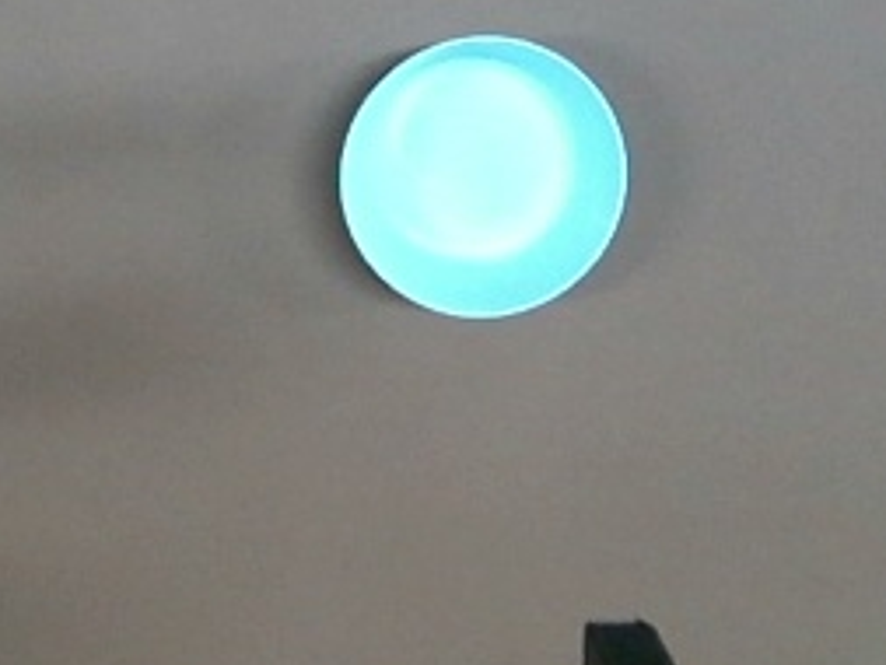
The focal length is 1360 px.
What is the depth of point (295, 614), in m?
0.65
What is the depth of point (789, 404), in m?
0.63
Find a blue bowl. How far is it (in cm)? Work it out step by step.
Position in the image: (488, 180)
Edge pixels: (337, 178), (628, 178)
Size in pixels = 628 - 337 = 291 px
Real size ≈ 12.5 cm
Depth = focal length * real size / size in pixels = 1360 * 12.5 / 291 = 58.4 cm
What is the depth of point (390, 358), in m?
0.63
